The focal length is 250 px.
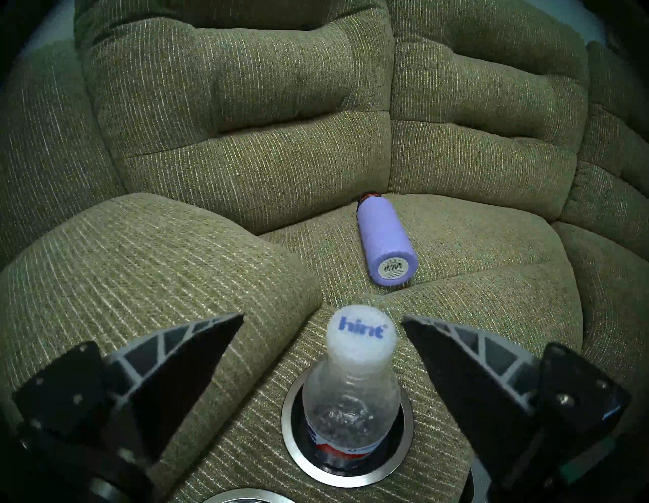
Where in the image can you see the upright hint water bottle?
(351, 397)

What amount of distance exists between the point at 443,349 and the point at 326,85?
1.811ft

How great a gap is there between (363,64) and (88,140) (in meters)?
0.567

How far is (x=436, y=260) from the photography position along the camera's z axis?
42.8 centimetres

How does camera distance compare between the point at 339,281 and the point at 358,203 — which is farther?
the point at 358,203

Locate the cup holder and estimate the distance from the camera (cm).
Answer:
(294, 453), 16.9 cm

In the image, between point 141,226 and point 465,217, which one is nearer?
point 141,226

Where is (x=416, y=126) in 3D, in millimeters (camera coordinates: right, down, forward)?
(252, -330, 630)

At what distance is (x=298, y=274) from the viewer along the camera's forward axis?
241 millimetres

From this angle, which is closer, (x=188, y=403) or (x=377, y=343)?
(x=188, y=403)

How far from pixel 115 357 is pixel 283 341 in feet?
0.545

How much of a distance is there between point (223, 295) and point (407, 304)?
264mm

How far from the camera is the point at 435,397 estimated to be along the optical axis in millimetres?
200

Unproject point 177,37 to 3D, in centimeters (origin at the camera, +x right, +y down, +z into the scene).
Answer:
(-23.1, -34.0, 31.6)

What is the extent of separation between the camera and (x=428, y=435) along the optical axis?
177 mm

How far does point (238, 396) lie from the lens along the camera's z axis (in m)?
0.178

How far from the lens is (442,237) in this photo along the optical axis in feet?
1.594

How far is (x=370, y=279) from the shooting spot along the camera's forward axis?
393 mm

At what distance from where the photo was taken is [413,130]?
24.94 inches
